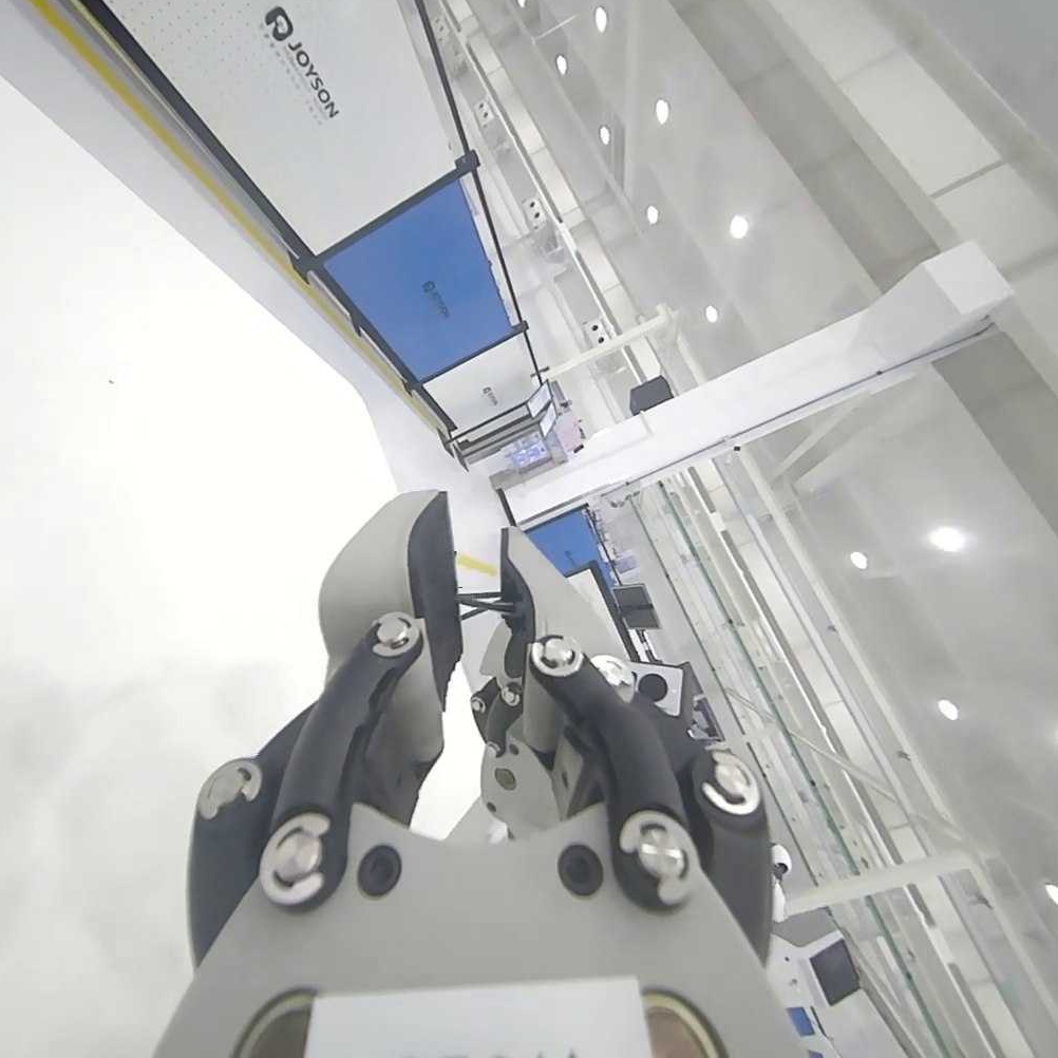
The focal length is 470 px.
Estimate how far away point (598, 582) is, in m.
1.071
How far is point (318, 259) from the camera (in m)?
2.321
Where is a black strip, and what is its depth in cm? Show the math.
Pixel: (467, 162)
Endpoints: (302, 272), (478, 157)
Span in the image = √((478 − 302)² + (272 − 157)²) = 210 px
Physical span ≈ 98.6 cm
Distance from the camera = focal length × physical span ÷ span in the image = 470 × 98.6 ÷ 210 = 220.7 cm
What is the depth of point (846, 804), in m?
4.655
